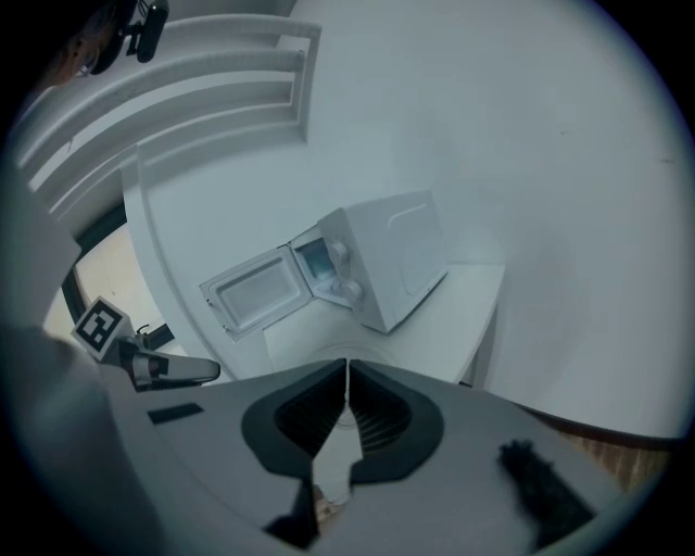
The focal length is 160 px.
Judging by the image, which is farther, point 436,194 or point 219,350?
point 219,350

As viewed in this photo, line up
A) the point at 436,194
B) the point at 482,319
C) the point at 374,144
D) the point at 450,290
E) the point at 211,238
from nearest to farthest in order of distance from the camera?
1. the point at 482,319
2. the point at 450,290
3. the point at 436,194
4. the point at 374,144
5. the point at 211,238

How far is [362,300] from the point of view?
12.02 inches

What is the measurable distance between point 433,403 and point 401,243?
0.919 feet

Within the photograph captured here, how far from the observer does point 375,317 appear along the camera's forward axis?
30.1cm

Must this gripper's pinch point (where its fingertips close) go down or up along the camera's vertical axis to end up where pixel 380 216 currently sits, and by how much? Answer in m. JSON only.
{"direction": "up", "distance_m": 0.160}

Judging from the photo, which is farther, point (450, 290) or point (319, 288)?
point (319, 288)

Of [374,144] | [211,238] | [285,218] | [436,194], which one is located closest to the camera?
[436,194]

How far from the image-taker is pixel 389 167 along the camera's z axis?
50.3cm

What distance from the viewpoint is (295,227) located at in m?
0.83

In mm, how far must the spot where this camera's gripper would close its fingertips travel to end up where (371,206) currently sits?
233

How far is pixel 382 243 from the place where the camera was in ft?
0.90

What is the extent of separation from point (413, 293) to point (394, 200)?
0.630 feet

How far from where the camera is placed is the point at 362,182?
629mm

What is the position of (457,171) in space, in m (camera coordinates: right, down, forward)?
(0.288, -0.290, 0.347)

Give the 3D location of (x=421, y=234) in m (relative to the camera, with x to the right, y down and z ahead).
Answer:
(0.161, -0.101, 0.346)

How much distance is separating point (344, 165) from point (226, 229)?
0.63 metres

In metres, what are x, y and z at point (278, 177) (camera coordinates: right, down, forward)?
(-0.387, -0.547, 0.761)

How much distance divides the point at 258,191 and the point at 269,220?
6.59 inches

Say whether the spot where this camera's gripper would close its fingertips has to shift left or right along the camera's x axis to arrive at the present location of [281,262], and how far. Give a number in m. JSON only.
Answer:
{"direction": "left", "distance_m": 0.247}

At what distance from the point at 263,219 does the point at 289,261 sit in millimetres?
347

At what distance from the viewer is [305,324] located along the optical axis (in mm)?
492

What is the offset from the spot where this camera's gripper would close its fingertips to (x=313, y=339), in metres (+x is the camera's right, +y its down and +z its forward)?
(-0.087, 0.101, 0.291)

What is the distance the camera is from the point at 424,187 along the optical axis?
1.465 feet

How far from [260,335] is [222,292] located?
0.38 m

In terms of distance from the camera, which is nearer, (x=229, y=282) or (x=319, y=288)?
(x=229, y=282)

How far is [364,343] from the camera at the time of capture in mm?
320
